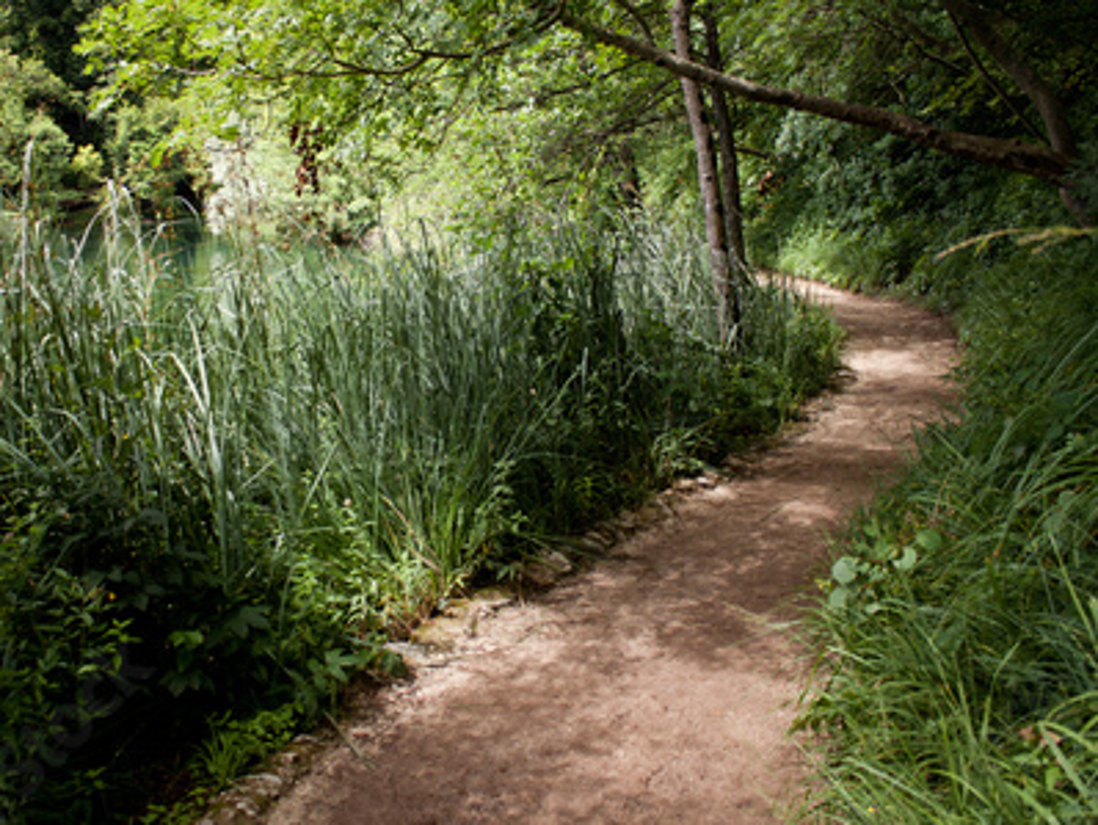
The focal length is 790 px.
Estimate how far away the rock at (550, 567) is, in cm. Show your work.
Edges: (525, 582), (565, 555)
Physical span ≈ 20.2 cm
Span in pixels = √((565 - 525)² + (582 - 555)²) = 48 px
Depth = focal length · physical span / span in pixels = 790 · 20.2 / 48 = 332.5 cm
